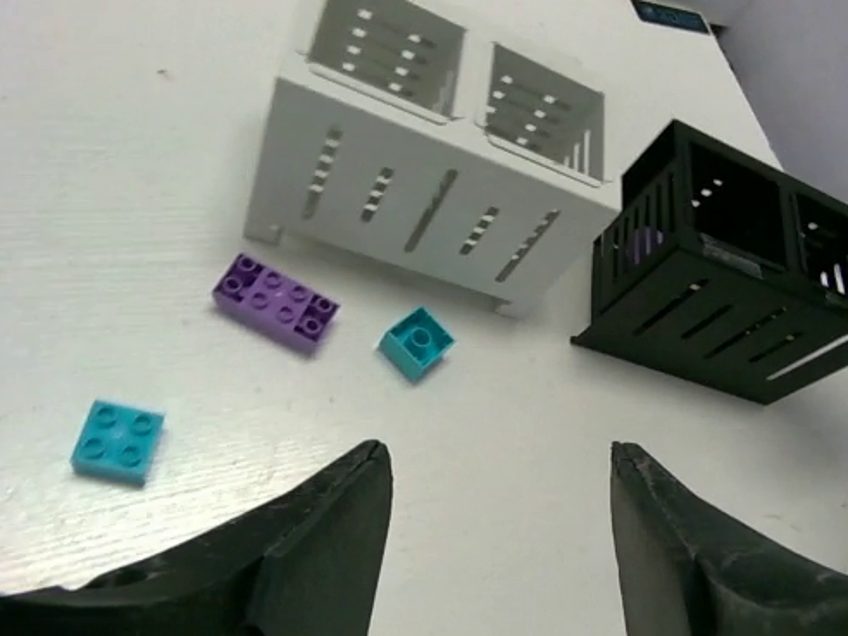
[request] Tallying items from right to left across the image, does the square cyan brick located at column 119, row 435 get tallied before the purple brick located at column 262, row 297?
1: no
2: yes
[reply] 1
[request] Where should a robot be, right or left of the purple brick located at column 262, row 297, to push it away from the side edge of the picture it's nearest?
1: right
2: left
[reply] 2
